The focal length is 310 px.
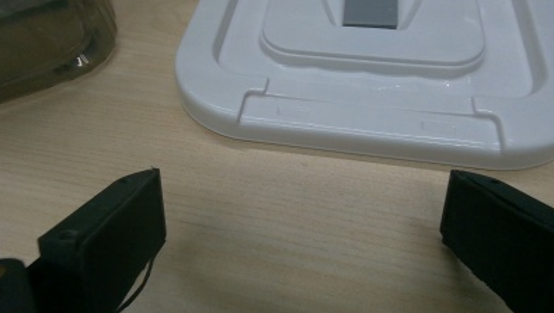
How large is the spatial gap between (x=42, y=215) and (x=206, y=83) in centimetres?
8.1

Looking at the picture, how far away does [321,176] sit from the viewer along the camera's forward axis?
0.377 feet

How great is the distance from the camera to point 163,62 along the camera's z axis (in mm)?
153

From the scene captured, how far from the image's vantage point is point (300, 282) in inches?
3.78

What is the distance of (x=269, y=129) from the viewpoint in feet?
0.388

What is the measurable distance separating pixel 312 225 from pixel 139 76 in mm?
110

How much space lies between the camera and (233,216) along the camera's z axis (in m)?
0.109

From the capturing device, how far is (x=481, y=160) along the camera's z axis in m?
0.108

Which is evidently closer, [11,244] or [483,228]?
[483,228]

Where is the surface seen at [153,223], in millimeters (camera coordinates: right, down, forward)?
(-30, 17, 74)

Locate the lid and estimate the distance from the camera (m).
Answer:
[372, 82], 0.131 m

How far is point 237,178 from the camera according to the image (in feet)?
0.384

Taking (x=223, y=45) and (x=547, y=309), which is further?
(x=223, y=45)

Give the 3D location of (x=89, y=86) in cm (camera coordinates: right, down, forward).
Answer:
(-9.2, -3.4, 14.8)

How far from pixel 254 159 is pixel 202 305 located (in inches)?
2.14

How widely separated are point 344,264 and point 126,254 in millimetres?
65

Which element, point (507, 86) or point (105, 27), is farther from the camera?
point (105, 27)

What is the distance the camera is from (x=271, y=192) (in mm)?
113
